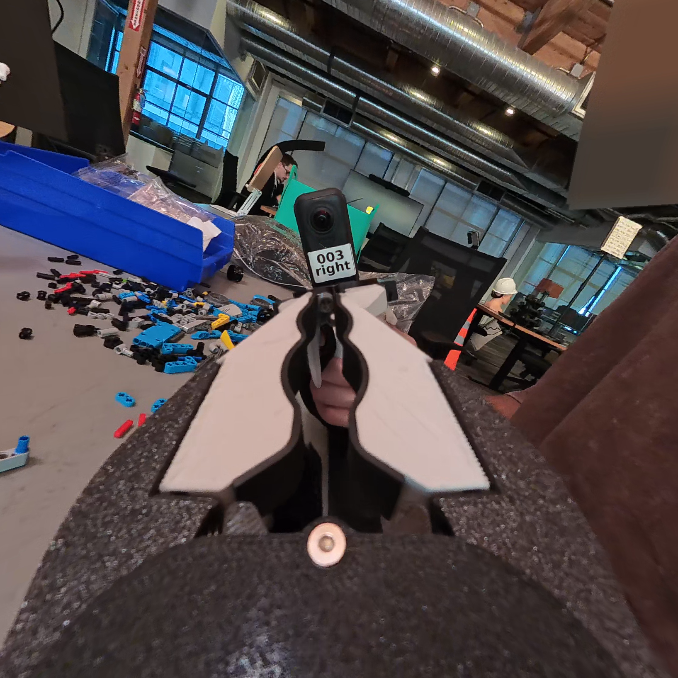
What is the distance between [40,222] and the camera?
43.8 cm

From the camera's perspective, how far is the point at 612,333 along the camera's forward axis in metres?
0.282

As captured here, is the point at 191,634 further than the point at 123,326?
No

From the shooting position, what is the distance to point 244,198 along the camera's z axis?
2.333 metres

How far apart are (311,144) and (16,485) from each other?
168.0 centimetres

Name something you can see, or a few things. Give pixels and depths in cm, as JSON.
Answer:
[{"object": "grey table", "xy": [19, 382], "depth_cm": 23.3}, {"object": "blue bin", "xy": [97, 214], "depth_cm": 43.4}]

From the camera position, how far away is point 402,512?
6.2 cm

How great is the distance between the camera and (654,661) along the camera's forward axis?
46mm

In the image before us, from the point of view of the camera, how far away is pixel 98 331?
31.7cm

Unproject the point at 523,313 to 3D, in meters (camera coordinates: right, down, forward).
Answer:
(1.793, -0.267, 3.310)

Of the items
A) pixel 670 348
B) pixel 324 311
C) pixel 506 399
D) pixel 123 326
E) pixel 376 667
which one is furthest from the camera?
pixel 506 399

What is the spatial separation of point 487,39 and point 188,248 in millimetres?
3800

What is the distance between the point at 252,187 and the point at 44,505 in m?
1.578

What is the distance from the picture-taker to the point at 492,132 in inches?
183.52

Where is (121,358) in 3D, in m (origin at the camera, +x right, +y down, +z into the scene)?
(-0.201, 0.017, 0.304)

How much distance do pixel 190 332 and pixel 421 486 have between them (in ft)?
1.278

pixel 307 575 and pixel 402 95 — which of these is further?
pixel 402 95

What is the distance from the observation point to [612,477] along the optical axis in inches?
8.75
